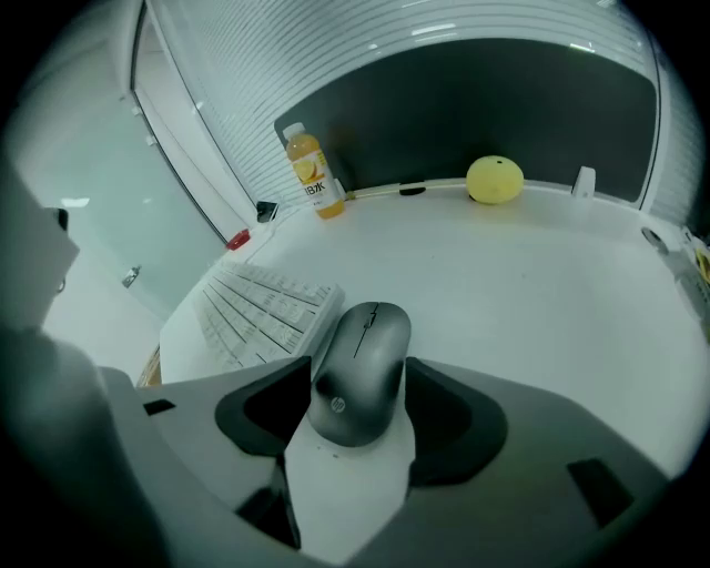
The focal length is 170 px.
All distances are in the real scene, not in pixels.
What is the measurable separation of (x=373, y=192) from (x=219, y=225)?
1461 millimetres

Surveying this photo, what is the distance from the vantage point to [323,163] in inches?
11.20

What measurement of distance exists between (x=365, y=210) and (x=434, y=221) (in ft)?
0.480

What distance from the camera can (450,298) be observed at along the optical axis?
136 mm

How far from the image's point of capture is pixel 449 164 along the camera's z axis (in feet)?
0.798

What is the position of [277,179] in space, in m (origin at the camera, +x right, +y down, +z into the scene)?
(-0.251, -0.325, 0.471)

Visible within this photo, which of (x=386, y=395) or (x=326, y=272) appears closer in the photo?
(x=386, y=395)

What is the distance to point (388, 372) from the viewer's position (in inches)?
3.67

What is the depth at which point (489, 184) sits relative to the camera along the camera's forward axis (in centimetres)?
17.6

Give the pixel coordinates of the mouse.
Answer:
(361,373)

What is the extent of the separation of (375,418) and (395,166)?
0.378 m

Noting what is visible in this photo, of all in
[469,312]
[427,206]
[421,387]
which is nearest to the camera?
[421,387]

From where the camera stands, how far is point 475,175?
186mm

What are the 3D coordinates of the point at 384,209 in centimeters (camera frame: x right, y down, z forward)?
(5.4, -13.0, 29.6)

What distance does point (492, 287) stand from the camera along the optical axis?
0.417 feet

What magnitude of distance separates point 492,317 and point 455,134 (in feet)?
0.946

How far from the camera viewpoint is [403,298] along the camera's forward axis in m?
0.155

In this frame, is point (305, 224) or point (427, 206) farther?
point (305, 224)
